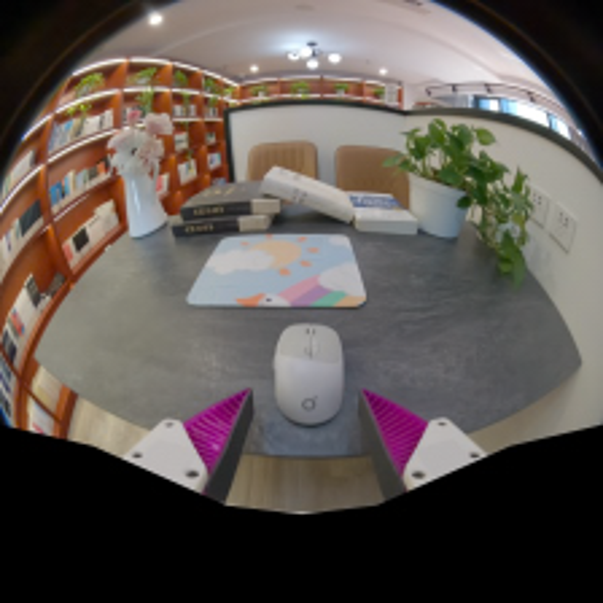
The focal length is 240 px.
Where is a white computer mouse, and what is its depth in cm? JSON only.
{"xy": [308, 359], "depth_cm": 19.4}
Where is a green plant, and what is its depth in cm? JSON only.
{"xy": [448, 154], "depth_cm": 30.7}
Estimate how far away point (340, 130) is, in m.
1.15
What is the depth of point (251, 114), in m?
1.09
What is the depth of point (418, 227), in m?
0.49
